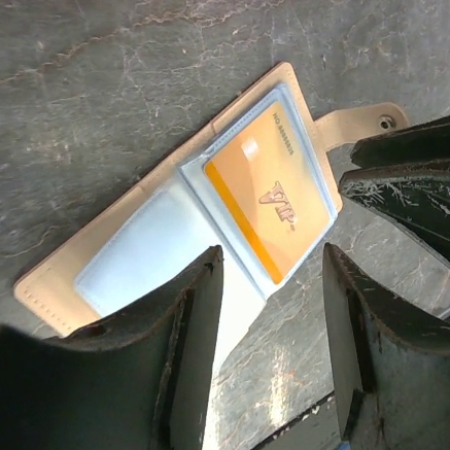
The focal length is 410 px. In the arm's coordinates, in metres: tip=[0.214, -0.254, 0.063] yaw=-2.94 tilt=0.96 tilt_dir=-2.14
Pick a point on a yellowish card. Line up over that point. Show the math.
Yellowish card: at (261, 175)
Going straight down, the gripper lands at: (195, 230)
Gap right in the image ~ 0.036 m
Gap up in the image ~ 0.021 m
Image right, in the arm's axes = (cos(yaw), sin(yaw)) = (cos(-2.94), sin(-2.94)) = (-0.980, -0.200)
Image up, in the arm's axes = (-sin(yaw), cos(yaw)) = (0.200, -0.980)
Move = gap right * image right + gap up * image up = 0.036 * (-0.980, -0.200) + 0.021 * (0.200, -0.980) = (-0.031, -0.028) m
Target = tip + move = (0.214, -0.254) + (-0.031, -0.028) = (0.183, -0.282) m
Distance to move = sqrt((-0.031)**2 + (-0.028)**2) = 0.042 m
Lined up before moving (within 0.02 m)? 0.042 >= 0.02, so no
